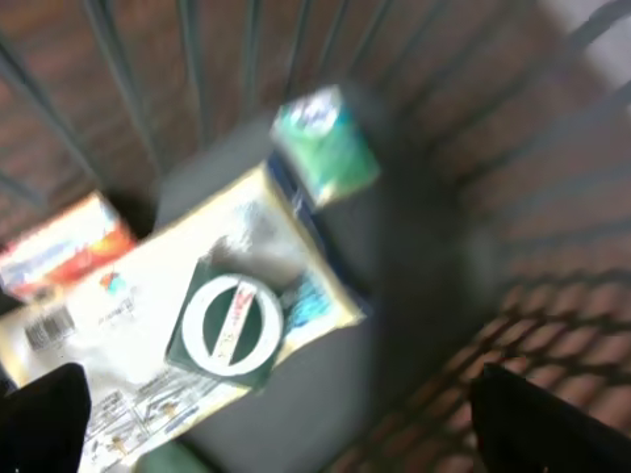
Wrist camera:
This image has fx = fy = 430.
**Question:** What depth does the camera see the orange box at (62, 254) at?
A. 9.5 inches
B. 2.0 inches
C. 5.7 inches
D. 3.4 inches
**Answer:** A. 9.5 inches

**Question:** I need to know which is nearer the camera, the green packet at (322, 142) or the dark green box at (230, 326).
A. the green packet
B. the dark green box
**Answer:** B. the dark green box

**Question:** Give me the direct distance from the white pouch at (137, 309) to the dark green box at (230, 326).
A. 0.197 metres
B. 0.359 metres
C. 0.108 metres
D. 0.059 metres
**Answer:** D. 0.059 metres

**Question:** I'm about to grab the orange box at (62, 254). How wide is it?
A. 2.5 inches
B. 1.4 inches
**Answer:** B. 1.4 inches

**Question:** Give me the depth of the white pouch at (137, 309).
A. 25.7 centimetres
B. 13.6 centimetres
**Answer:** A. 25.7 centimetres

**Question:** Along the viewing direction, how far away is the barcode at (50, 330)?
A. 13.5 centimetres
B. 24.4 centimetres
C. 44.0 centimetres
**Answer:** B. 24.4 centimetres

